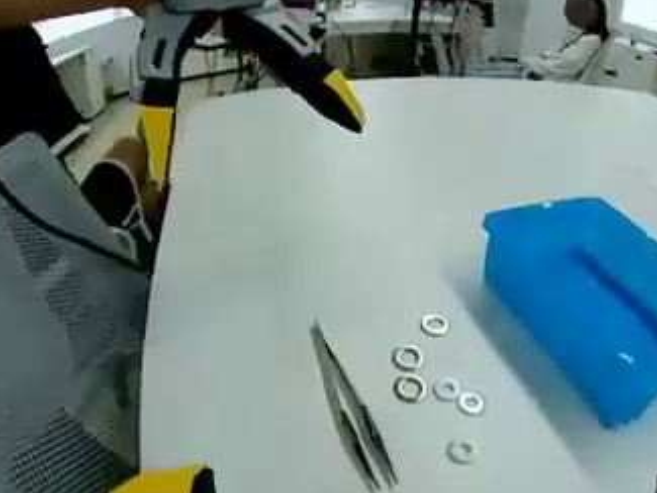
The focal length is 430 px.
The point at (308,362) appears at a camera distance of 0.256 meters.
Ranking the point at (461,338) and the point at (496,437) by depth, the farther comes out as the point at (461,338).
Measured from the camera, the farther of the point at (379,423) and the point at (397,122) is the point at (397,122).
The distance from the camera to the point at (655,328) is 0.239 meters.
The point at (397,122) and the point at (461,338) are 0.423 meters apart.
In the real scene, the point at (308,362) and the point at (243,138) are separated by 0.413 meters, point to point.
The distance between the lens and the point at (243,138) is 0.586 meters.
